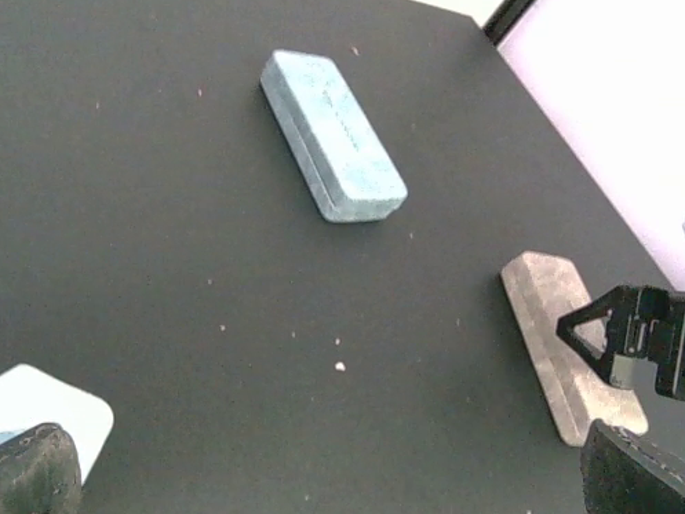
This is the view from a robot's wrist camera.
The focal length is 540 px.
| camera depth of the spot at pixel (433,239) | 19 inches |
| Euclidean the spot at pixel (287,98)–the spot at pixel (75,503) | 15 inches |
| the spot at pixel (75,503) vs the spot at pixel (170,371) closest | the spot at pixel (75,503) |
| the spot at pixel (232,212) depth (from camera) | 15 inches |
| d(the spot at pixel (232,212), the spot at pixel (170,371)) | 5 inches |
| the spot at pixel (582,104)/the spot at pixel (110,353) closer to camera | the spot at pixel (110,353) |
| the spot at pixel (287,98) z-depth | 17 inches |
